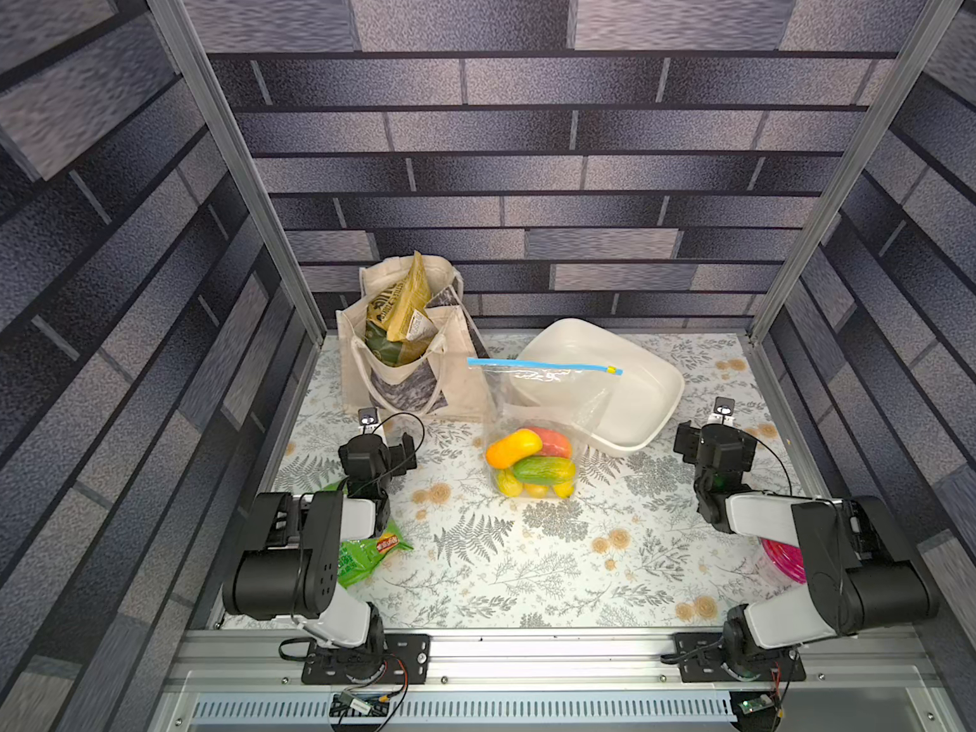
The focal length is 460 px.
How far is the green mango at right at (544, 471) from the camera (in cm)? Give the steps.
Physical span ≈ 11.9 cm
Edge pixels: (513, 471), (576, 471)
Apparent span = 576 - 513 = 63 px
Depth = focal length * physical span / apparent span = 460 * 11.9 / 63 = 86.9 cm
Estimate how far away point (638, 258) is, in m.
1.11
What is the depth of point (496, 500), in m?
0.94
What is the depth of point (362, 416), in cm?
83.2
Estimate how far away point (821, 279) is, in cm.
102.0
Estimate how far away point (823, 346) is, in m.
1.01
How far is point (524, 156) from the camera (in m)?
0.92
